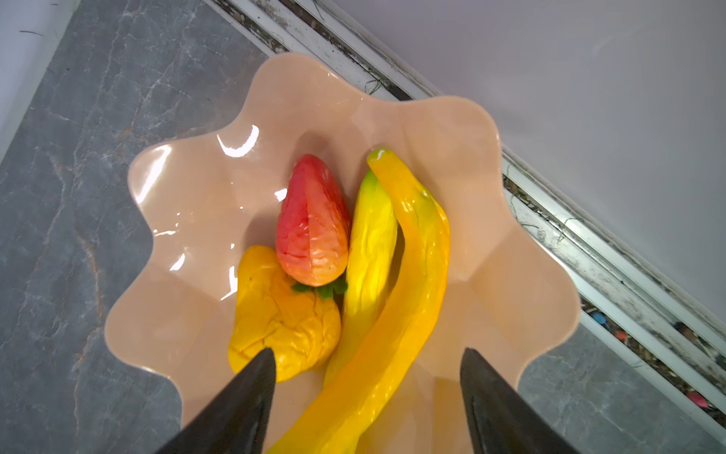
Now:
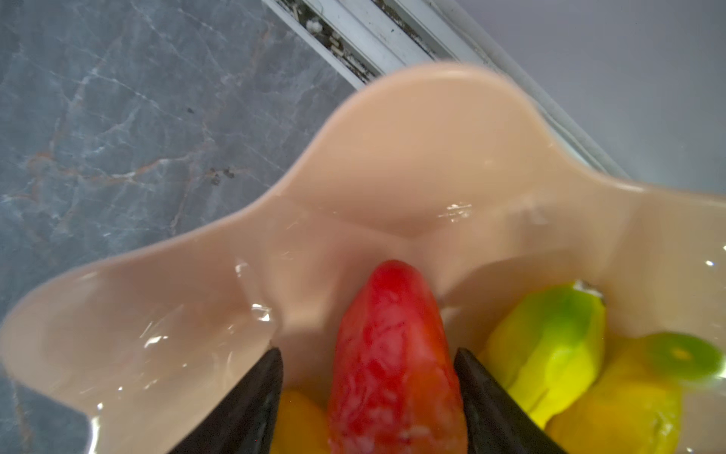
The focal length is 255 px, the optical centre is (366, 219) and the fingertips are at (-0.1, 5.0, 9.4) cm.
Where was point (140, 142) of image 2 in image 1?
[180, 118]
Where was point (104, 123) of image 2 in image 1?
[161, 109]
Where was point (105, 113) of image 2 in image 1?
[162, 103]
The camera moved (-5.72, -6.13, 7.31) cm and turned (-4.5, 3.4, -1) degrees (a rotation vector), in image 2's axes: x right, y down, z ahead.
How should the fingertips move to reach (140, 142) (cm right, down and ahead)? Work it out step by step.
Match in image 1: (180, 118)
Lens distortion: small, but non-square pixels can throw off triangulation
Estimated depth ≈ 11.8 cm
Right of the camera ≈ -10.5 cm
Down from the camera ≈ -3.3 cm
From the fingertips = (right, down, depth) - fingertips = (-10.5, -3.3, 11.8) - (-0.1, 5.0, 9.4) = (-10.4, -8.3, 2.4) cm
Would closing now pinch that exact spot? no
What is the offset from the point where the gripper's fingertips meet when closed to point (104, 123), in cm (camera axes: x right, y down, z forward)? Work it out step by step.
Match in image 1: (161, 109)
Lens distortion: small, but non-square pixels can throw off triangulation
Estimated depth ≈ 11.8 cm
Right of the camera ≈ -12.2 cm
Down from the camera ≈ -4.1 cm
From the fingertips = (right, down, depth) - fingertips = (-12.2, -4.1, 11.8) - (-0.1, 5.0, 9.4) = (-12.1, -9.1, 2.4) cm
Would closing now pinch that exact spot? no
